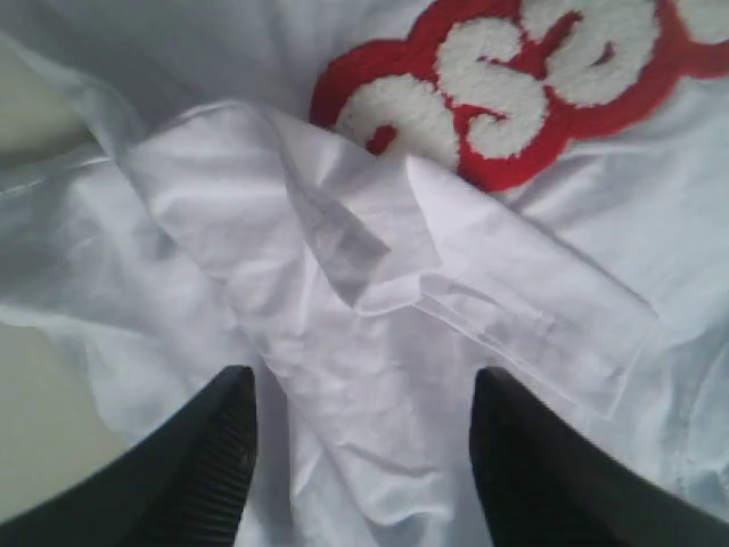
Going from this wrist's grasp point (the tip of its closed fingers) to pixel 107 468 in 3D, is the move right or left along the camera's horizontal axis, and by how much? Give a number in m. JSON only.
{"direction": "left", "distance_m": 0.034}

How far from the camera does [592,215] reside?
201mm

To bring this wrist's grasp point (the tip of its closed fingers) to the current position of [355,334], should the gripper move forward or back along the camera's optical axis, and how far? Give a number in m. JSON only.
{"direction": "forward", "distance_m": 0.073}

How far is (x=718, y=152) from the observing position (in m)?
0.192

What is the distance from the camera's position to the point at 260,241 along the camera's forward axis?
6.78 inches

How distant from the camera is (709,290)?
0.220m

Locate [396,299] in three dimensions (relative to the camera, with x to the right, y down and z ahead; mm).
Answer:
(10, 14, 167)

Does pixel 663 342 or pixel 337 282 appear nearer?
pixel 337 282

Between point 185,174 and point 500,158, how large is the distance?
104 mm

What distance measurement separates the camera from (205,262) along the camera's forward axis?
16.8 centimetres

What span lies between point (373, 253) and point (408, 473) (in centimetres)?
9.5

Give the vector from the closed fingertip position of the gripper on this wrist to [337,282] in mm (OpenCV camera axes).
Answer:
(-6, -23, 37)

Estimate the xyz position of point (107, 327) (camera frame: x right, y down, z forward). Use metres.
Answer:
(-0.083, 0.025, 0.185)

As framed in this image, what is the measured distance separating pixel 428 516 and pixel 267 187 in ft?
0.454

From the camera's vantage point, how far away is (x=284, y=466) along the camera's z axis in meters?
0.208

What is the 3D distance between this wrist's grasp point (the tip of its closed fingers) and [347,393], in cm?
7.4

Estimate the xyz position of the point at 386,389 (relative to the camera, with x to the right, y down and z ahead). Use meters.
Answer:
(0.009, 0.049, 0.201)

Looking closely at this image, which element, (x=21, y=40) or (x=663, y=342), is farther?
(x=663, y=342)

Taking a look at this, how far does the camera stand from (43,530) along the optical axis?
6.2cm

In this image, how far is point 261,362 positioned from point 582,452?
135 mm

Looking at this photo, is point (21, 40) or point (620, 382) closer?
point (21, 40)

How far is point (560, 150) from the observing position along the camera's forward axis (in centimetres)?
19.3

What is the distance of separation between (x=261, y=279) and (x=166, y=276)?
36 mm

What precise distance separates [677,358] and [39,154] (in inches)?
9.61

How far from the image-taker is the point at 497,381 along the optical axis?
10.8cm
